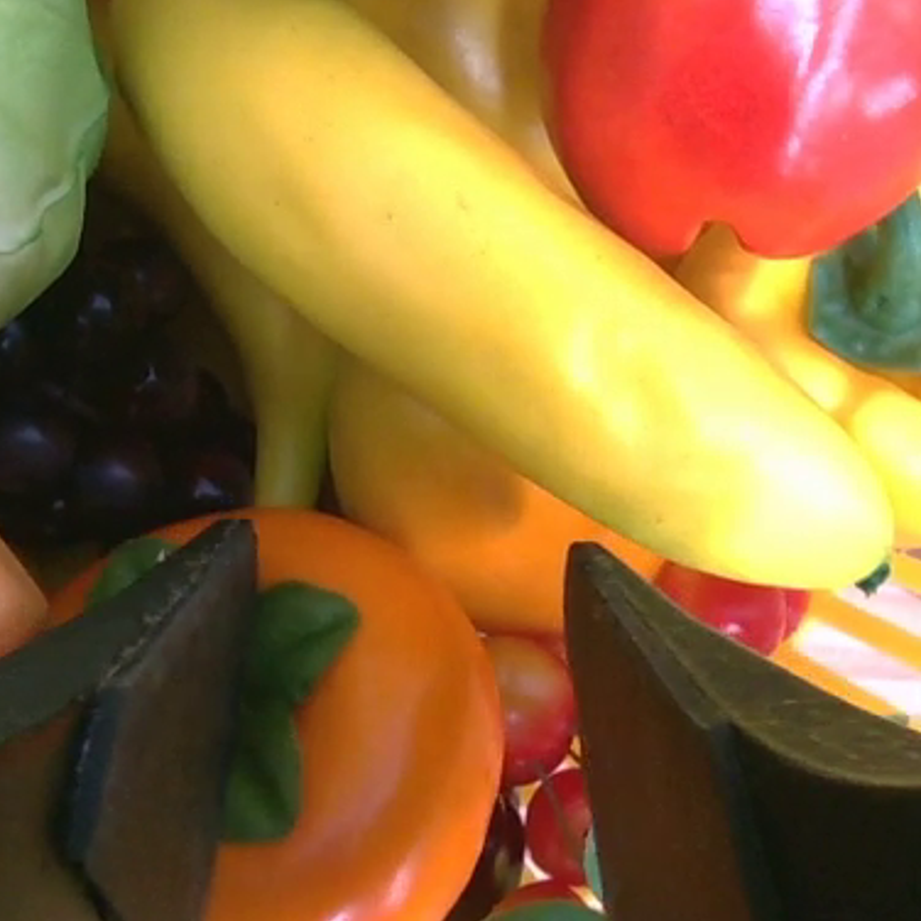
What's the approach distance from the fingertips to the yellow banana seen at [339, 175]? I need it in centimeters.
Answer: Roughly 1.7 cm.
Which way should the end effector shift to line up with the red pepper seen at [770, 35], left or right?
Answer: Right, judging by the image.
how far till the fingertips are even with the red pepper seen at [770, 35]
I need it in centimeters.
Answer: That'd be 2.5 cm.
